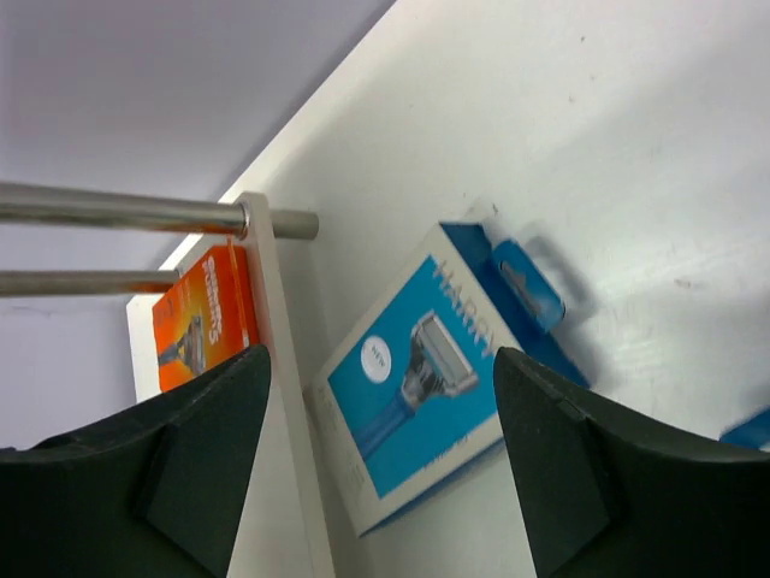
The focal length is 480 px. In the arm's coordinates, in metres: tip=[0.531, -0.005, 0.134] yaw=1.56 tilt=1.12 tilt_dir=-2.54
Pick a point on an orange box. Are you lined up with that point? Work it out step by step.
Orange box: at (205, 319)
Where the gripper would land, going straight down: (553, 322)
Offset right in the picture ≈ -0.247 m
Offset up in the picture ≈ -0.015 m
Picture right, in the arm's axes = (cos(yaw), sin(yaw)) = (cos(1.56), sin(1.56)) = (0.011, 1.000)
Picture up, in the arm's axes = (-sin(yaw), cos(yaw)) = (-1.000, 0.011)
Move = offset right × picture right + offset up × picture up = -0.247 × (0.011, 1.000) + (-0.015) × (-1.000, 0.011) = (0.012, -0.247) m
Goal = tip + move = (0.531, -0.005) + (0.012, -0.247) = (0.543, -0.252) m
Distance to move = √(0.012² + (-0.247)²) = 0.247 m
Lined up (within 0.02 m)? 0.247 ≥ 0.02, so no
